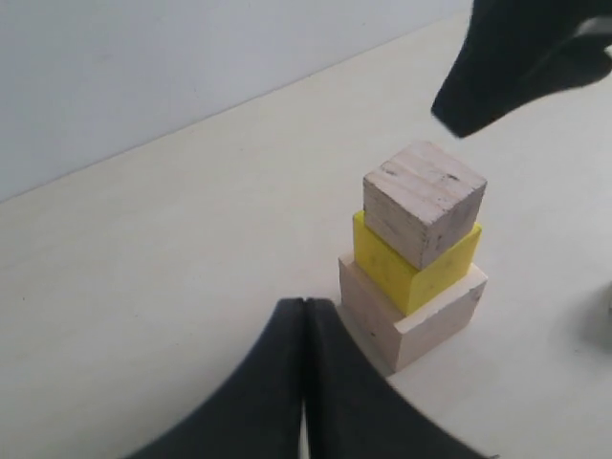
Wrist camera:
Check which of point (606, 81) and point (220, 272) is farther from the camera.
point (606, 81)
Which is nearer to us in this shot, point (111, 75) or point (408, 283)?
point (408, 283)
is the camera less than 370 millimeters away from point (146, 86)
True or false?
false
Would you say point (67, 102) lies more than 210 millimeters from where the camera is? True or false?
true
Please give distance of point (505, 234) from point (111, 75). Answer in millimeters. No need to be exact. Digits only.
438
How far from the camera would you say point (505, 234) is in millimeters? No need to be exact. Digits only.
460
